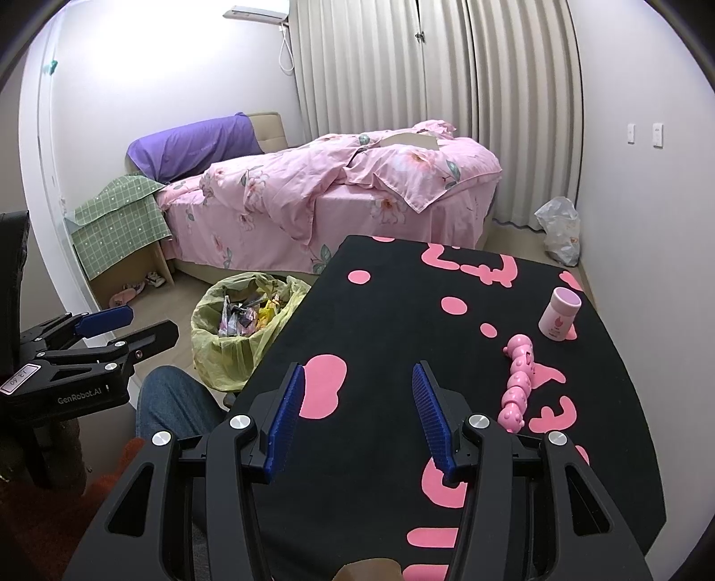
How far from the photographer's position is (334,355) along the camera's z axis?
331mm

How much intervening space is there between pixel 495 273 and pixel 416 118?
2.188 m

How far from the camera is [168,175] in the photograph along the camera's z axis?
1.478 metres

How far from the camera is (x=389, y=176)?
624mm

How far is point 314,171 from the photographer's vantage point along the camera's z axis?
0.753 metres

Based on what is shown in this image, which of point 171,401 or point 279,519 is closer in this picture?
point 279,519

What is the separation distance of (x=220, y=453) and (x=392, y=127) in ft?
8.836

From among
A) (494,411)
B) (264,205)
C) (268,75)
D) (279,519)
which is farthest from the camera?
(268,75)

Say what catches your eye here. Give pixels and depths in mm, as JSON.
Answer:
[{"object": "pink cup", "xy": [558, 320], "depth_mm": 325}, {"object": "white plastic bag", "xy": [560, 233], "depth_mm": 1432}, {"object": "pink caterpillar toy", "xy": [518, 384], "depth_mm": 253}, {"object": "black table cloth", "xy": [402, 322], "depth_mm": 380}]

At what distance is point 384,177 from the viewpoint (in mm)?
633

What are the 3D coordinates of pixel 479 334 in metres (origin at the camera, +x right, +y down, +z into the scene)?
(0.170, 0.047, 0.358)

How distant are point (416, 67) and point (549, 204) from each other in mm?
1601

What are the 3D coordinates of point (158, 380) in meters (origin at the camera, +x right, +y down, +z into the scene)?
(-0.333, 0.134, 0.360)

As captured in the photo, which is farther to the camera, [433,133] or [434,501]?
[433,133]

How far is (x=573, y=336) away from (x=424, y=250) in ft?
1.120

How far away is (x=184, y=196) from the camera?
1298 millimetres

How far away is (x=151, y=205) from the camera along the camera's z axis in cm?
126.5

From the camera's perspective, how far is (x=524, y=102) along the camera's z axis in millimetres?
1436
